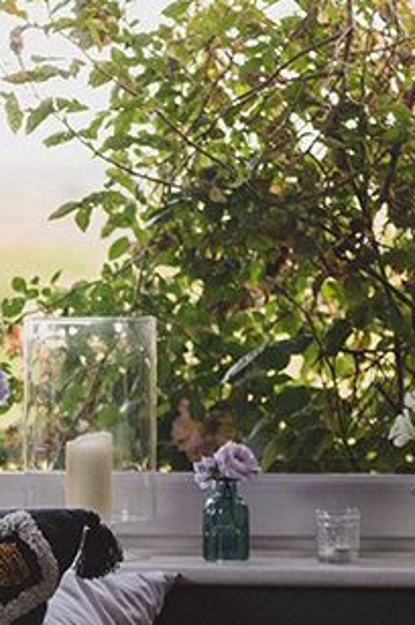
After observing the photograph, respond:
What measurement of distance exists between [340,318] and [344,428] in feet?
0.63

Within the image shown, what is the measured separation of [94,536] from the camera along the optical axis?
10.3 feet

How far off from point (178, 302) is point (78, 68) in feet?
1.48

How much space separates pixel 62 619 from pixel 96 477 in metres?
0.35

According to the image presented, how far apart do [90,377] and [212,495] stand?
11.5 inches

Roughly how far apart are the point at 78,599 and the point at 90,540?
198mm

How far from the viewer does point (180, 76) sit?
3707 mm

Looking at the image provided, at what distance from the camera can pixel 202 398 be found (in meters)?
3.70

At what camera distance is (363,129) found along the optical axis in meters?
3.68

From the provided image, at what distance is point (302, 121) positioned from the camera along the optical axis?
369 centimetres

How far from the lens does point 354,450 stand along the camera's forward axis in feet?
12.1

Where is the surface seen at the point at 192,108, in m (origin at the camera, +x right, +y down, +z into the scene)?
(-0.03, -0.36, 3.71)

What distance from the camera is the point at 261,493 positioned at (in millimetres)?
3650

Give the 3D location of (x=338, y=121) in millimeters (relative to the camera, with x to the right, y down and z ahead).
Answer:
(230, -336, 3684)

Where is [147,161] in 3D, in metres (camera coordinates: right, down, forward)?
(-0.11, -0.27, 3.72)

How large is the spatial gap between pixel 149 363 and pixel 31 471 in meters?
0.28

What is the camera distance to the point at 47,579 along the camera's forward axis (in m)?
3.02

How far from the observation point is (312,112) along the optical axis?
12.1ft
